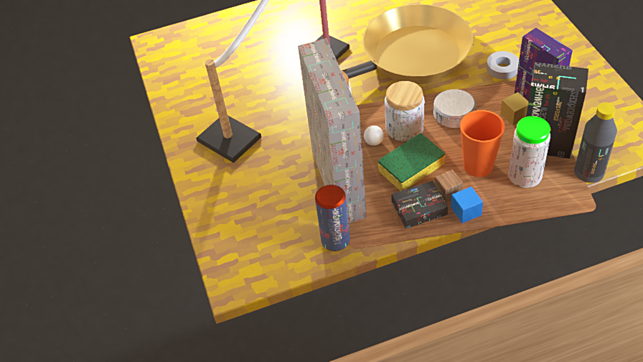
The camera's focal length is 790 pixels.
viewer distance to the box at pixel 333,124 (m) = 1.27
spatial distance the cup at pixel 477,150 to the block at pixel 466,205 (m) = 0.10
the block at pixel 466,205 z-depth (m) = 1.43
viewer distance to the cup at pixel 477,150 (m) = 1.45
